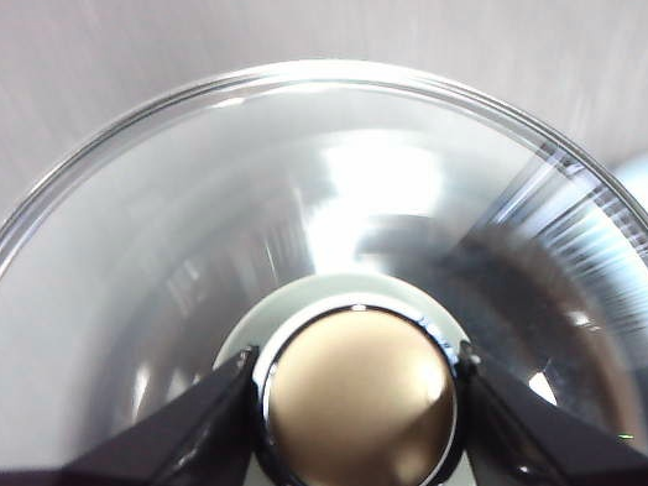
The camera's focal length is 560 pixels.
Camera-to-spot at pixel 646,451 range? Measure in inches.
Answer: I'd estimate 6.5 inches.
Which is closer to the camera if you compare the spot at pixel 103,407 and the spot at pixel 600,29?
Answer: Going with the spot at pixel 103,407.
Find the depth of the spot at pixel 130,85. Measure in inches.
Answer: Approximately 16.9 inches.
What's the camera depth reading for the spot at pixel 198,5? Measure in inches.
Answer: It's roughly 17.7 inches from the lens.
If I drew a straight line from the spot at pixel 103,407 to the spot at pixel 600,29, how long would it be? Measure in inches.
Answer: 17.5 inches
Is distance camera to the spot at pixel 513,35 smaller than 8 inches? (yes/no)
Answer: no
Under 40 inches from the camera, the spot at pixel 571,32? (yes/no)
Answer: yes
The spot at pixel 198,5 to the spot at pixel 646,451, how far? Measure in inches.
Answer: Roughly 16.8 inches.
